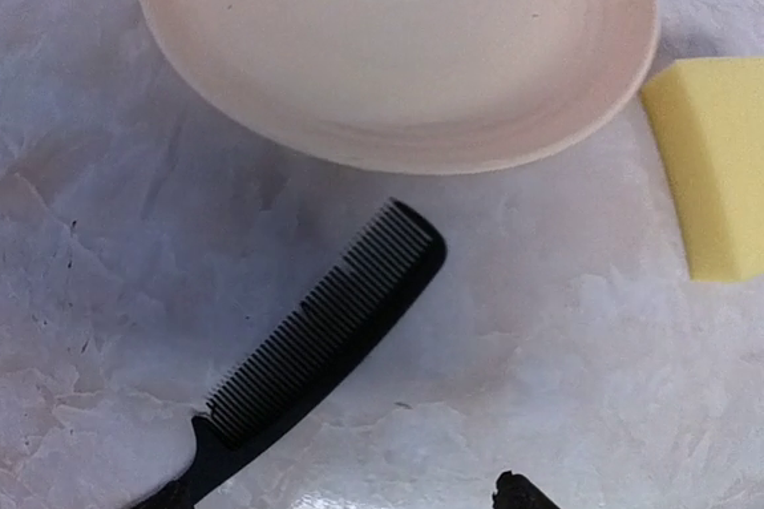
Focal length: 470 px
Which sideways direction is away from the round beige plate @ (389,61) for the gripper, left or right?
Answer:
Left.
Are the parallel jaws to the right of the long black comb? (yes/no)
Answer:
No.
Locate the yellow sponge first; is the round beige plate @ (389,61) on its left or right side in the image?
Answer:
Left.
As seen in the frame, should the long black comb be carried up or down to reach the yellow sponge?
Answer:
Up.
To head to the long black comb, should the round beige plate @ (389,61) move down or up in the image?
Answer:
Down.
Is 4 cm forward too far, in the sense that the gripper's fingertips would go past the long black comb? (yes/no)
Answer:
No.
